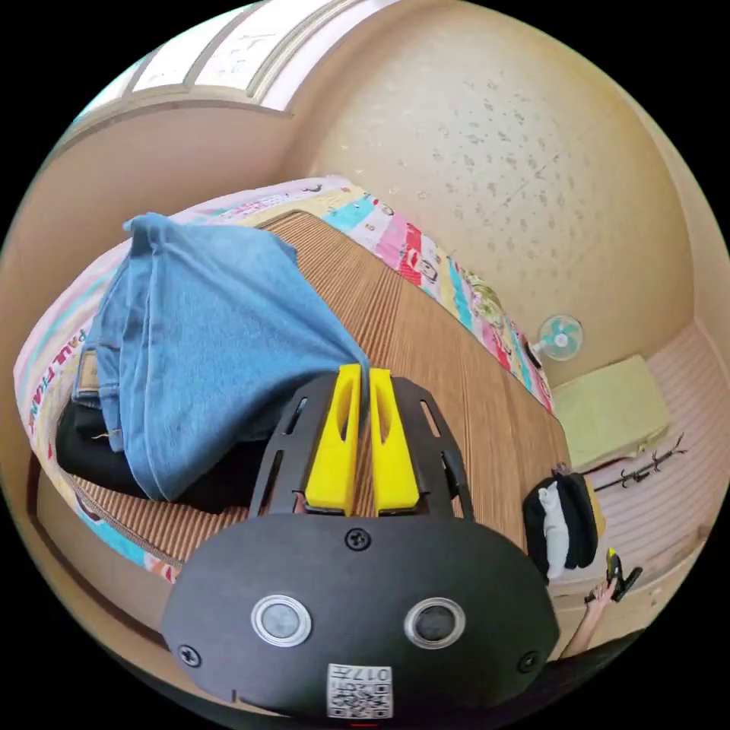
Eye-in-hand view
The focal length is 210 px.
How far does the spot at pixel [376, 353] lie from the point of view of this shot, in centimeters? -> About 42.0 cm
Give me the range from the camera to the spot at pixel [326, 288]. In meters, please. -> About 0.428 m
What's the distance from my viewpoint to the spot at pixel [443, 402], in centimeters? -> About 47.1 cm
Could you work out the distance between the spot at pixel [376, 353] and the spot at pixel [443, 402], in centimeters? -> About 19.6 cm
